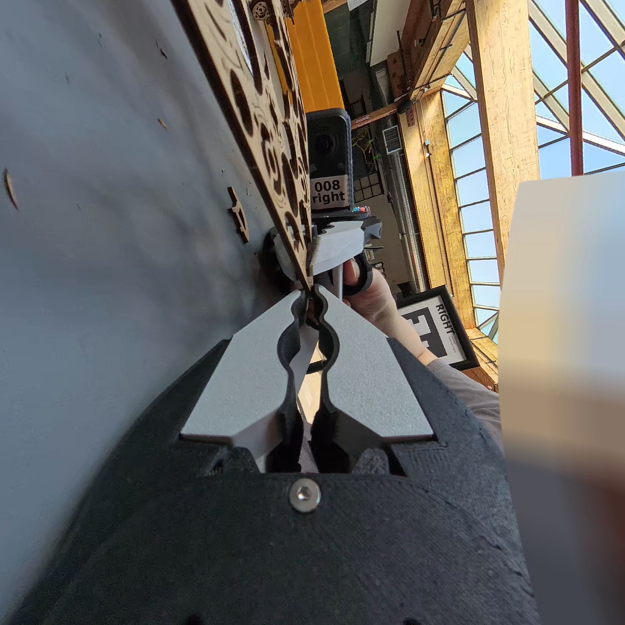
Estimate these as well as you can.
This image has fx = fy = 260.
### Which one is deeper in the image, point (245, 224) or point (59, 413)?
point (245, 224)

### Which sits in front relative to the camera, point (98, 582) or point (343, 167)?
point (98, 582)

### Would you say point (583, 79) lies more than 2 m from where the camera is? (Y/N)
Y

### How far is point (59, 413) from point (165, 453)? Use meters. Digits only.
0.024

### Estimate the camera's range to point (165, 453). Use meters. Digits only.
0.061

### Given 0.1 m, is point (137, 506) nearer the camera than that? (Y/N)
Y

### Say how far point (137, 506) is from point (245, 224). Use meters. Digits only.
0.155

